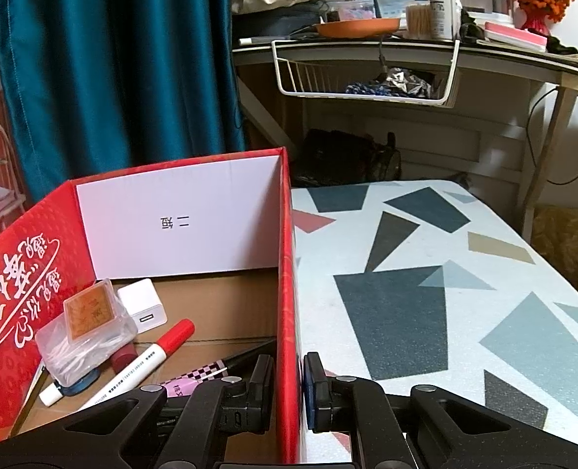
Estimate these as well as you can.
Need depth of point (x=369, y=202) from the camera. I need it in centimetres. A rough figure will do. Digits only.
52
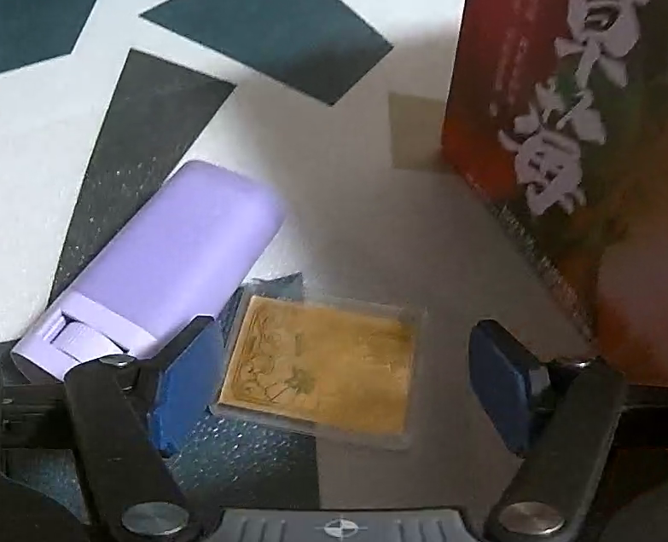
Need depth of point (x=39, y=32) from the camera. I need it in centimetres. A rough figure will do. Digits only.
28
